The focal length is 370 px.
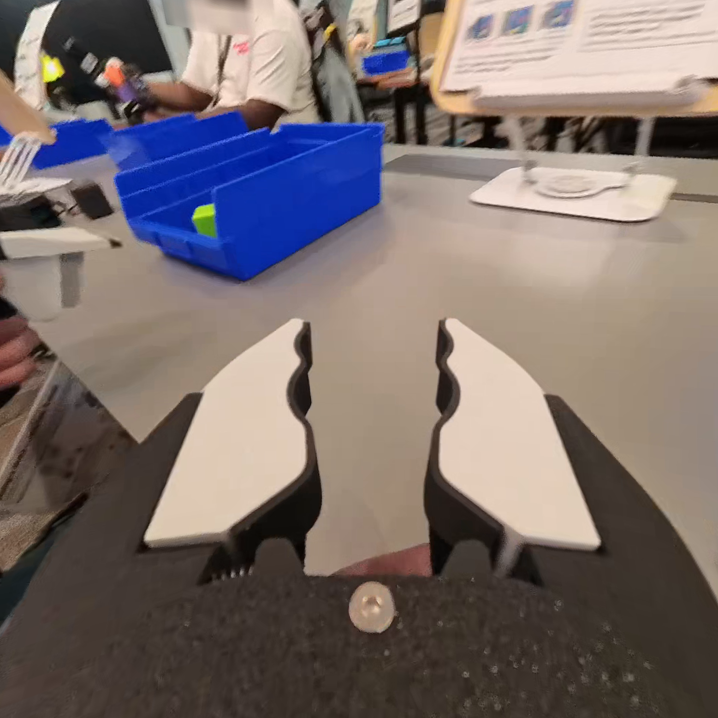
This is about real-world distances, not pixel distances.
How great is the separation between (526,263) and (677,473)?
241 mm

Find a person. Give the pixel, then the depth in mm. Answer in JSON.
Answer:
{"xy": [250, 70], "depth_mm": 1163}

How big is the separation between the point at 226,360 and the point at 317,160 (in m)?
0.265

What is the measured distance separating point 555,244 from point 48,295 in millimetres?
451

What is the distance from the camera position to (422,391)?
0.851ft

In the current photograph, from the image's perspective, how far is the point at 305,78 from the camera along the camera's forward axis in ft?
4.247

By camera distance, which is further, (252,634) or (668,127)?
(668,127)

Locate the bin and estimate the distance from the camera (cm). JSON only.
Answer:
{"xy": [269, 200], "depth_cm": 40.2}

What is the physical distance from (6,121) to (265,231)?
3.855 ft

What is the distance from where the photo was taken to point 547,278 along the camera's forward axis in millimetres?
342

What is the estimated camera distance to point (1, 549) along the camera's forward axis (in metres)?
1.031

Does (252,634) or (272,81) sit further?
(272,81)

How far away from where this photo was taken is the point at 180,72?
13.125ft

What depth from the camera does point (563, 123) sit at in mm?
2020

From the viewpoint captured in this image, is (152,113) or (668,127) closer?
(152,113)

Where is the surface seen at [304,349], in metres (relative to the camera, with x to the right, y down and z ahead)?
(-0.017, -0.004, 0.119)

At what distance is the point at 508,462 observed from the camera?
73 mm

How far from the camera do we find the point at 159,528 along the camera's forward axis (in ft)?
0.212

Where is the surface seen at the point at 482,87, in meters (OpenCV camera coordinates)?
(0.138, -0.303, 0.397)

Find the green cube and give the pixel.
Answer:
(204,219)
